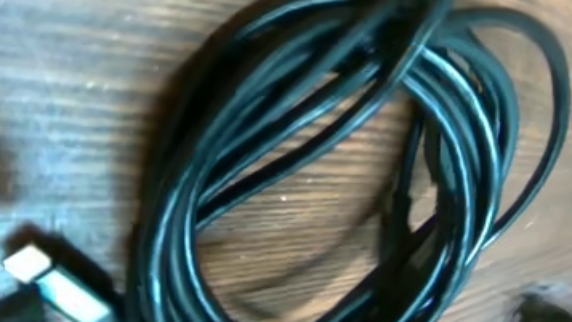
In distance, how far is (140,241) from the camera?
0.367ft

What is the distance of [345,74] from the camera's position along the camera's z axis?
115 mm

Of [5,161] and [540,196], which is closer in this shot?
[5,161]

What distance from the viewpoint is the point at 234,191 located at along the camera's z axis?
0.125 metres

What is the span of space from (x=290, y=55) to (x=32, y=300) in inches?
2.59

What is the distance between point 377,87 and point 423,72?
0.044 ft

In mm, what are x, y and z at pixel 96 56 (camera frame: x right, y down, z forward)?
(-36, -20, 99)

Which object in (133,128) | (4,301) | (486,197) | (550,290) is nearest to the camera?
(4,301)

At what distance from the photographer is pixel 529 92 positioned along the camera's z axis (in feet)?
0.612

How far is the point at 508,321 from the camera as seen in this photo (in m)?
0.307

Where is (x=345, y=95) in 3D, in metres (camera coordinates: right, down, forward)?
(0.013, -0.015, 0.115)

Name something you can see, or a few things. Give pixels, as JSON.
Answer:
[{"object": "cables", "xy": [164, 239]}]

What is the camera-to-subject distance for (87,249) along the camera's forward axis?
0.123 metres

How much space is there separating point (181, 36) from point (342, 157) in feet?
0.213

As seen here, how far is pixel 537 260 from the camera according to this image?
0.918 ft

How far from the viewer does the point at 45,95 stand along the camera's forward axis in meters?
0.098

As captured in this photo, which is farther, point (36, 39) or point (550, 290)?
point (550, 290)
